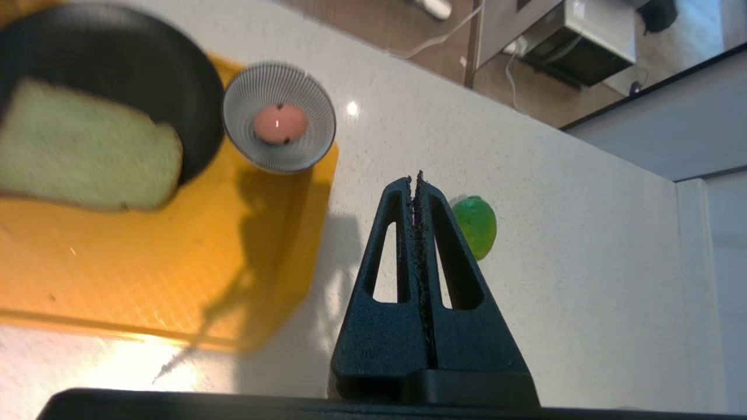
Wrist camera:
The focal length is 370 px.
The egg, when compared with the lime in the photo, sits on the left.
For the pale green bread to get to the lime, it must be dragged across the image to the right.
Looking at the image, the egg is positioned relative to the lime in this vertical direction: up.
